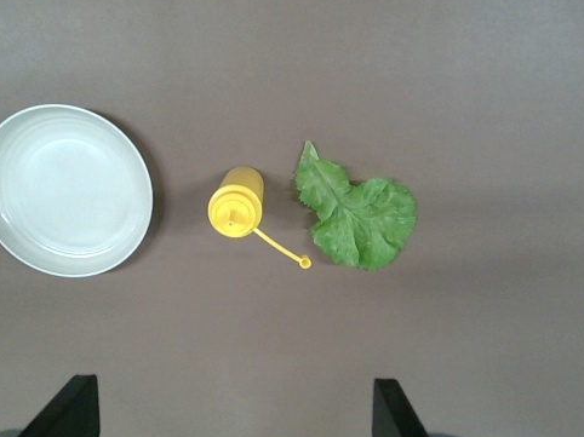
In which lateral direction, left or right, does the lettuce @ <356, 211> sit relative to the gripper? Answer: I'm going with right.
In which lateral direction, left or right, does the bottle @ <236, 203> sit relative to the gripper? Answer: I'm going with left.
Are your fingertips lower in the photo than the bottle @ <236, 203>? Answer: Yes.
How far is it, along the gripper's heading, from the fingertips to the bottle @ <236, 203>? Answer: That'd be 9.4in.
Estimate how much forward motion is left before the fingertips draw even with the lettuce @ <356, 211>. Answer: Something like 14.8in.
